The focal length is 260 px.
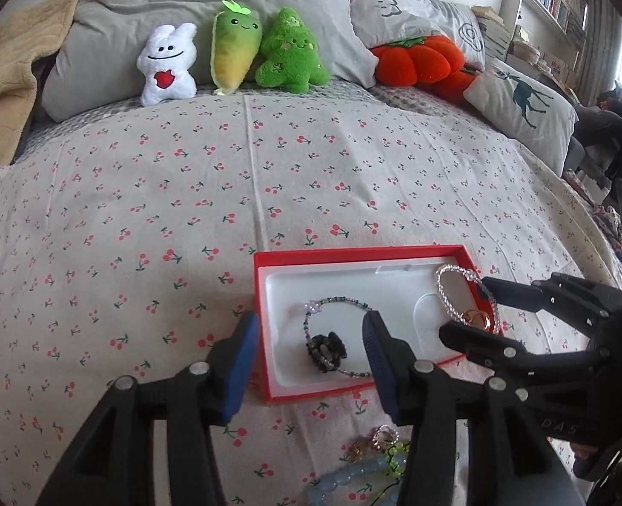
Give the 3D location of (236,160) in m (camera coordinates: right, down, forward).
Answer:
(-0.088, -0.109, 0.287)

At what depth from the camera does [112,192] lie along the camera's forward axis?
9.19 inches

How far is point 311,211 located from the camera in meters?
0.257

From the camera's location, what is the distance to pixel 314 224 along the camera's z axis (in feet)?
0.810

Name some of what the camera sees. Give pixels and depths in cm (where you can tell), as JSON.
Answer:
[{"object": "clear beaded bracelet", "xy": [448, 290]}, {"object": "gold ornament", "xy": [476, 319], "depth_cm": 16.5}, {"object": "light blue bead bracelet", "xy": [348, 491]}, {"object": "dark ring", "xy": [327, 351]}, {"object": "thin beaded bracelet", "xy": [339, 299]}, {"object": "red box", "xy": [356, 254], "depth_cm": 18.3}]

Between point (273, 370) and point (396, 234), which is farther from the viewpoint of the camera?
point (396, 234)

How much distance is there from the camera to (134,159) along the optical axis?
0.827ft

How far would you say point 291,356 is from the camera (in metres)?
0.145

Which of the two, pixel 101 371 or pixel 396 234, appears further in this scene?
pixel 396 234

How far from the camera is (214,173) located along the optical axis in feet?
0.899

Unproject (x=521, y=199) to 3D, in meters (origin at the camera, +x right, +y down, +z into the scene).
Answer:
(0.408, -0.103, 0.380)

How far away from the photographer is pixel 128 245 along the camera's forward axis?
7.99 inches

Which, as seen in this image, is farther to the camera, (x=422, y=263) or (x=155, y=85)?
(x=155, y=85)

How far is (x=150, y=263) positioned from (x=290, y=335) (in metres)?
0.141

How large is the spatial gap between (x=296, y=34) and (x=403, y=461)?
0.637 metres

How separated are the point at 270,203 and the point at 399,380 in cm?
22.1

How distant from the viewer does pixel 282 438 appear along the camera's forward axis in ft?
0.463

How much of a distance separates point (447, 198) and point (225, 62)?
1.476 feet
